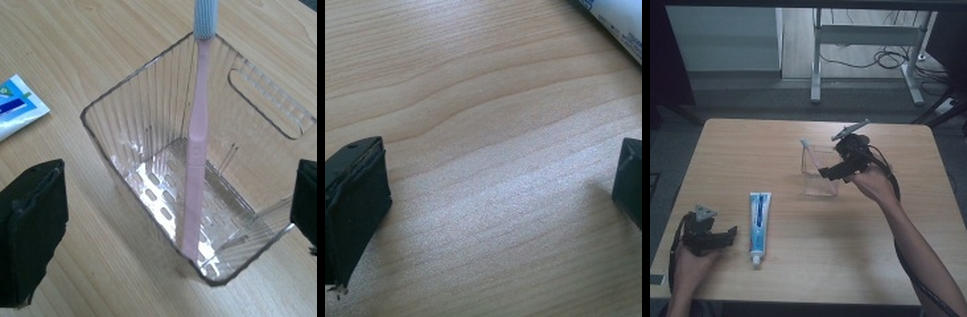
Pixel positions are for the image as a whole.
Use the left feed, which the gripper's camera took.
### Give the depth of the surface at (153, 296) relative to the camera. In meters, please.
Somewhere near 0.212 m.

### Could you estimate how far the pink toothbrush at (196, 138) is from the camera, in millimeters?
177 mm.

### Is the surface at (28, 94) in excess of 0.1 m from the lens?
yes

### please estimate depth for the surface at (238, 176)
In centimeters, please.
The camera is 23.3 cm from the surface at (238, 176).

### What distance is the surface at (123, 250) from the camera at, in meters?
The surface at (123, 250) sits about 0.225 m away.

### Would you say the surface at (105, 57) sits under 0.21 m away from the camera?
no

